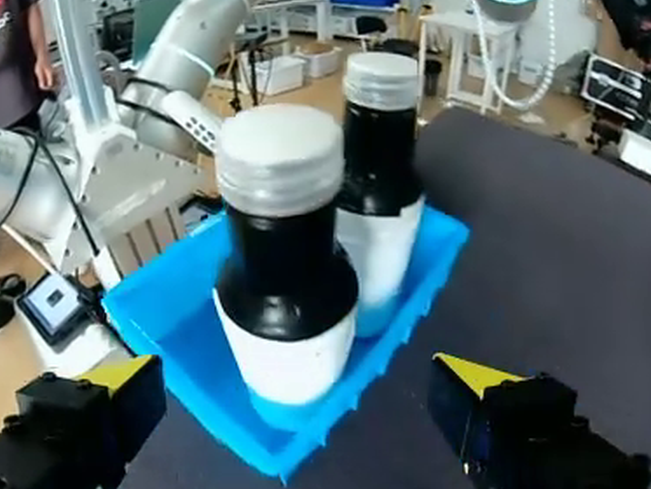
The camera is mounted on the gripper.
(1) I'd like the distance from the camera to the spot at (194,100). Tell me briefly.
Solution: Its depth is about 48.4 cm.
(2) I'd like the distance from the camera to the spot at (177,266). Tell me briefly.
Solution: Its depth is about 24.7 cm.
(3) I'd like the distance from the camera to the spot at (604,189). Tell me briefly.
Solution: Its depth is about 44.0 cm.
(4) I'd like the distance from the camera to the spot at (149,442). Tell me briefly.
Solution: Its depth is about 21.7 cm.
